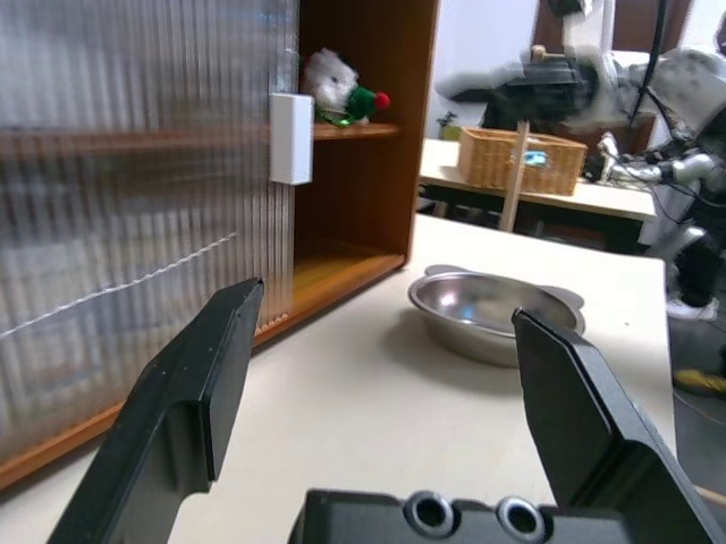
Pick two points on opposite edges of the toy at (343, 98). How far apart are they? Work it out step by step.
Physical span ≈ 6.9 cm
Edges: (305, 67), (367, 117)
Apparent span = √((367 - 305)² + (117 - 67)²) = 80 px
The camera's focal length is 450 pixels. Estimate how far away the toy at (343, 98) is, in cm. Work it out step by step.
Depth = focal length × physical span / apparent span = 450 × 6.9 / 80 = 38.8 cm
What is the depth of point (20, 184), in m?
0.191
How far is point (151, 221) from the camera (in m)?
0.247
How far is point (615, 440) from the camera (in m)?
0.070
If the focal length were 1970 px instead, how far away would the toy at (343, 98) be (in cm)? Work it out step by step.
Depth = focal length × physical span / apparent span = 1970 × 6.9 / 80 = 169.9 cm
